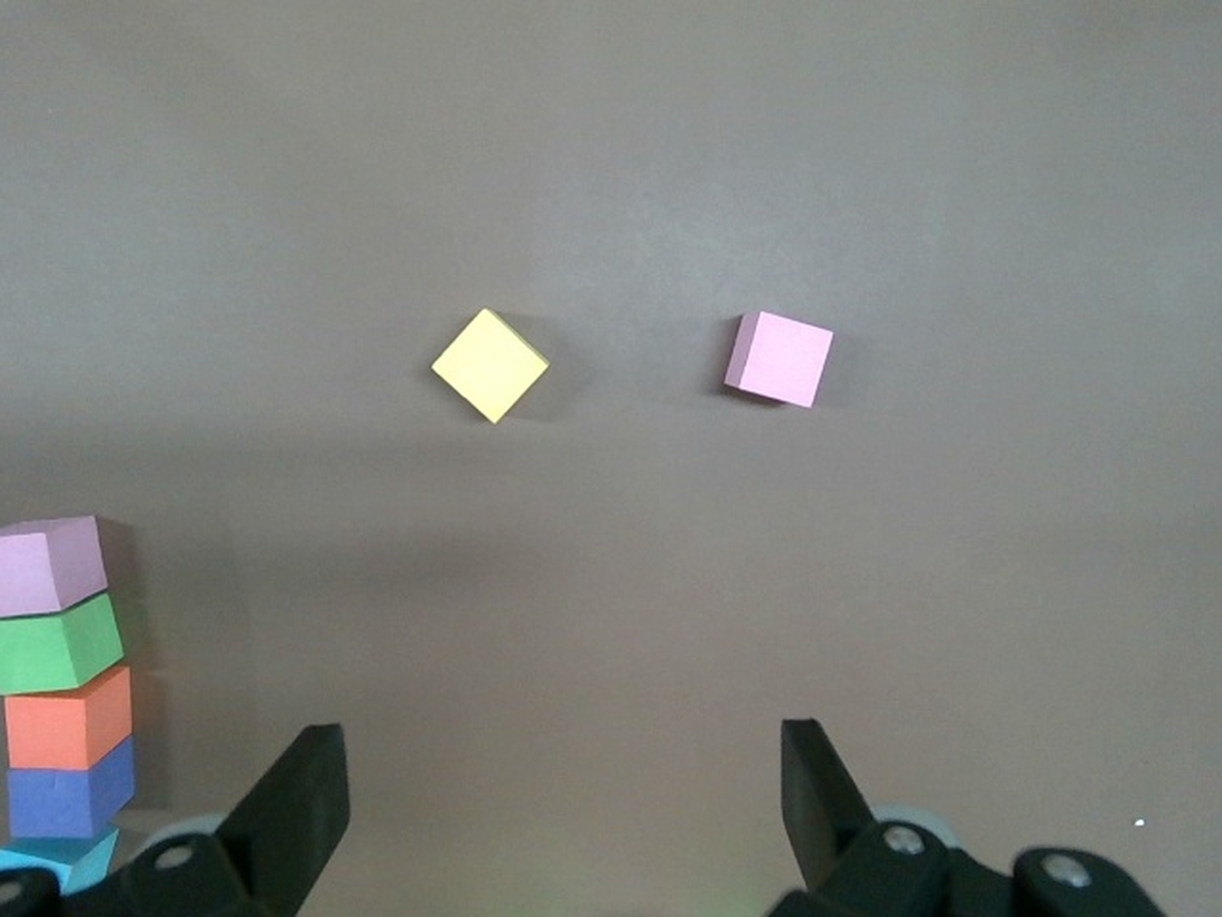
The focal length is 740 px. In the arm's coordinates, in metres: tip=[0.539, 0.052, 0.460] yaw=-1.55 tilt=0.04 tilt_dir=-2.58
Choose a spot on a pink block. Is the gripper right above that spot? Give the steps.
Pink block: at (778, 358)
Going straight down, the gripper lands at: (584, 448)
Error right in the picture ≈ 0.149 m
Error up in the picture ≈ 0.074 m
Picture right, in the arm's axes = (cos(yaw), sin(yaw)) = (cos(-1.55), sin(-1.55)) = (0.021, -1.000)
Picture up, in the arm's axes = (-sin(yaw), cos(yaw)) = (1.000, 0.021)
Move = error right × picture right + error up × picture up = 0.149 × (0.021, -1.000) + 0.074 × (1.000, 0.021) = (0.077, -0.147) m
New position = tip + move = (0.539, 0.052) + (0.077, -0.147) = (0.616, -0.095) m
Distance to move = √(0.077² + (-0.147)²) = 0.166 m
Lined up (within 0.02 m)? 0.166 ≥ 0.02, so no
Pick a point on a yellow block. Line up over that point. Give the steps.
Yellow block: at (489, 363)
Going straight down, the gripper lands at: (584, 448)
Error right in the picture ≈ -0.068 m
Error up in the picture ≈ 0.073 m
Picture right, in the arm's axes = (cos(yaw), sin(yaw)) = (cos(-1.55), sin(-1.55)) = (0.021, -1.000)
Picture up, in the arm's axes = (-sin(yaw), cos(yaw)) = (1.000, 0.021)
Move = error right × picture right + error up × picture up = -0.068 × (0.021, -1.000) + 0.073 × (1.000, 0.021) = (0.072, 0.070) m
New position = tip + move = (0.539, 0.052) + (0.072, 0.070) = (0.611, 0.122) m
Distance to move = √(0.072² + 0.070²) = 0.100 m
Lined up already (within 0.02 m)? 0.100 ≥ 0.02, so no
